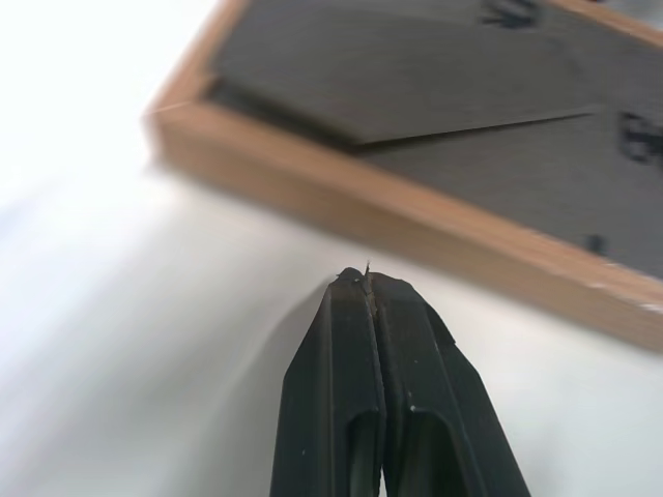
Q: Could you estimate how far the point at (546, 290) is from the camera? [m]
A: It's 0.103 m away.
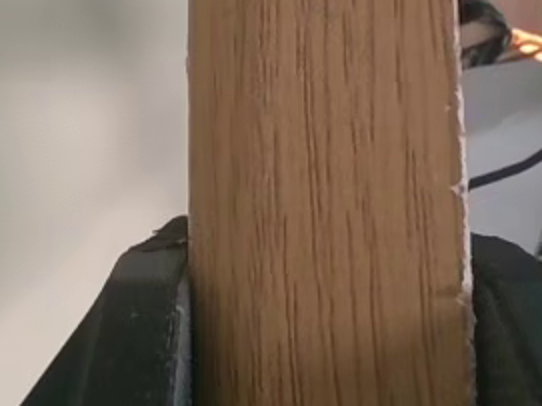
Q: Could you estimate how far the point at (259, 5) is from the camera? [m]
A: It's 0.082 m away.
